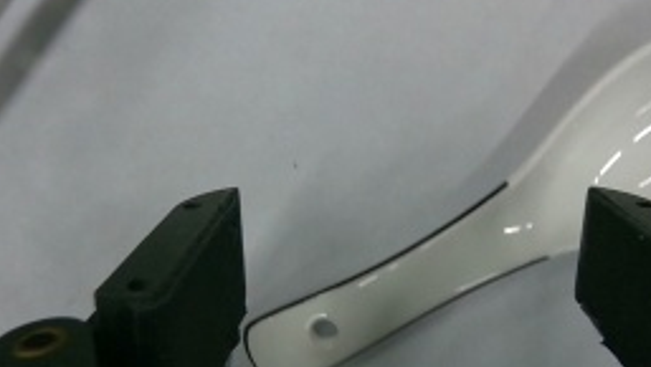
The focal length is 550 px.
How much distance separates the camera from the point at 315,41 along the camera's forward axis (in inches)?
5.11

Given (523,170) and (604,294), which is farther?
(523,170)

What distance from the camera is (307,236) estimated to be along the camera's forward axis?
131 mm

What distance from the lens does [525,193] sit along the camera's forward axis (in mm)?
128

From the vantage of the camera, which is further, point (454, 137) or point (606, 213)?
point (454, 137)

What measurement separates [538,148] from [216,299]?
0.083 metres

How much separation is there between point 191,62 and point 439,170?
64mm

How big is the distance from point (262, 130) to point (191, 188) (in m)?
0.022

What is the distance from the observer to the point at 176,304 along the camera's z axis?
0.070 meters

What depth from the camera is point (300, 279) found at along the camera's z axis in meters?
0.131

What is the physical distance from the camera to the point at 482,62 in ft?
0.420

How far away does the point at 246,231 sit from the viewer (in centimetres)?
13.1

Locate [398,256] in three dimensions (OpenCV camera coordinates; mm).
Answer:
(18, 17, 129)

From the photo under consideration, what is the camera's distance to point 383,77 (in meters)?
0.129

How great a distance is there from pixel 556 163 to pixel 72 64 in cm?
11.6

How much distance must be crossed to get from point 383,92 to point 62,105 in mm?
75

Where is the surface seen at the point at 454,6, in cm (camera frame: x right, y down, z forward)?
(3.1, -4.2, 12.8)

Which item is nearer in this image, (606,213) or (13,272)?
(606,213)

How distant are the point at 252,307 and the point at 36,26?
0.082 meters

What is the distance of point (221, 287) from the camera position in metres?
0.088

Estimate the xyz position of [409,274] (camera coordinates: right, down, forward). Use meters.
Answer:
(0.020, 0.022, 0.129)
